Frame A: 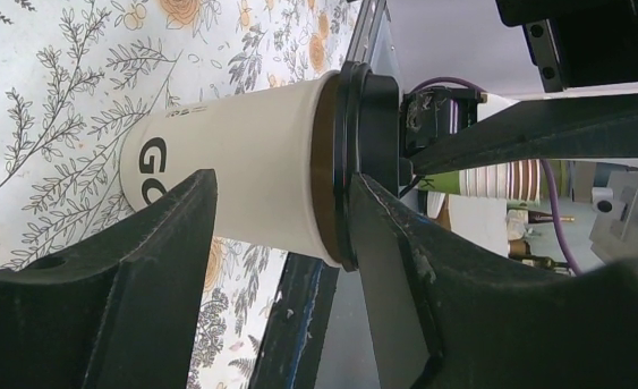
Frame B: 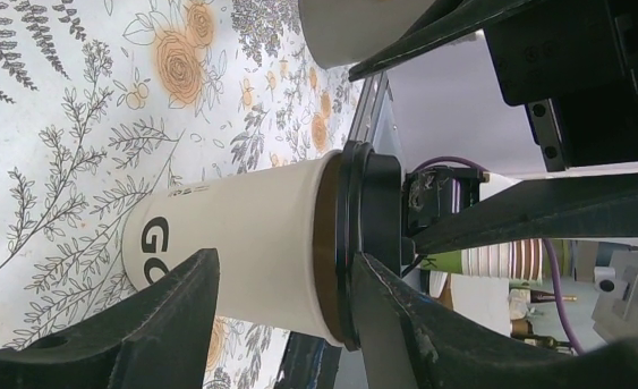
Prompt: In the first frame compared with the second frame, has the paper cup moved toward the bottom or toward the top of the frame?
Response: Toward the top

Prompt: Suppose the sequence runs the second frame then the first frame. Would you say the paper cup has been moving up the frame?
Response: Yes

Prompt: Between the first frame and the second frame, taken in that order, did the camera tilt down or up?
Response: Up

